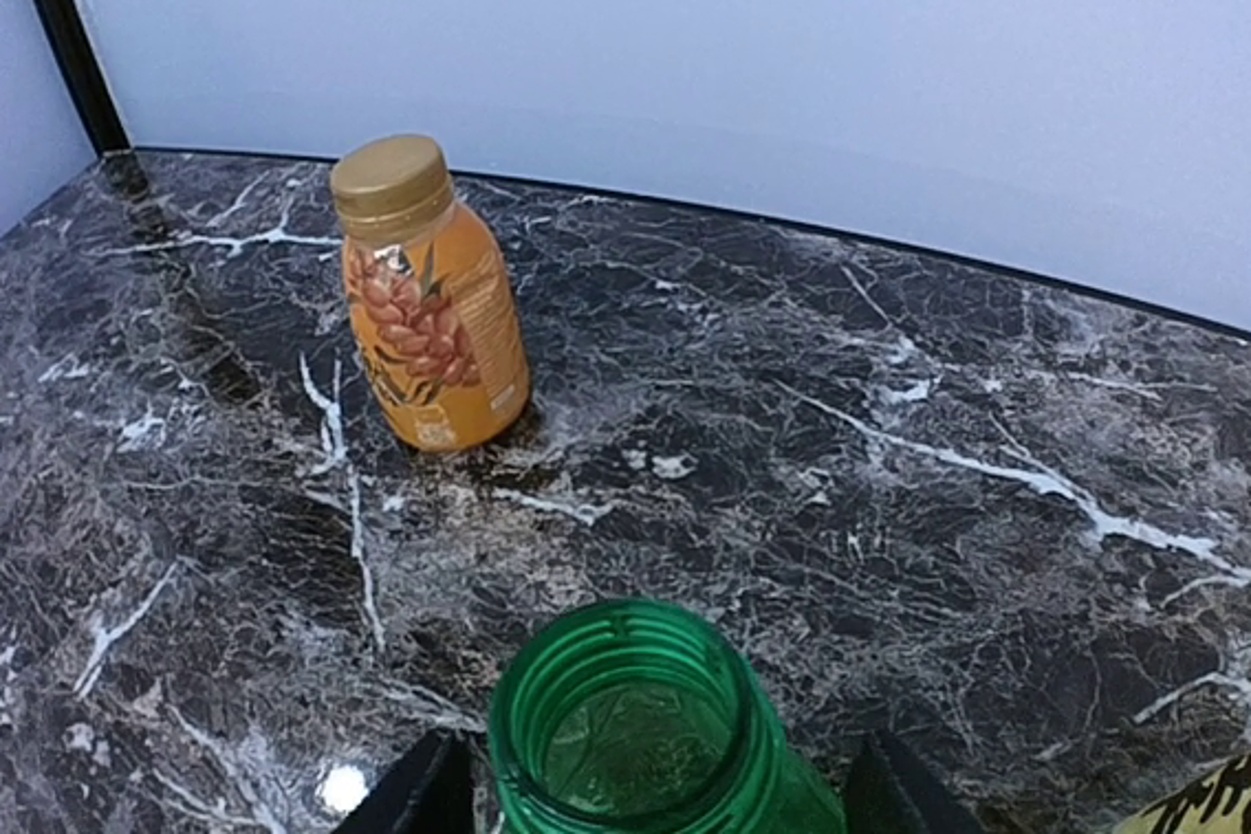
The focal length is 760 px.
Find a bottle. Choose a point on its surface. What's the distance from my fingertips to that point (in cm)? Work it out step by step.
Where the fingertips would meet: pixel (662, 768), depth ≈ 9.4 cm
Bottle: pixel (432, 317), depth ≈ 24.6 cm
Forward = object depth − fingertip depth = 24.6 − 9.4 = 15.2 cm
Right of the fingertips ≈ -7.7 cm
Down from the fingertips ≈ -7.5 cm
Straight-line distance = √(forward² + right² + down²) = √(15.2² + (-7.7)² + (-7.5)²) = 18.6 cm
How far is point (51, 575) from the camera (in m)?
0.252
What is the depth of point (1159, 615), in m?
0.224
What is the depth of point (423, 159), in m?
0.228
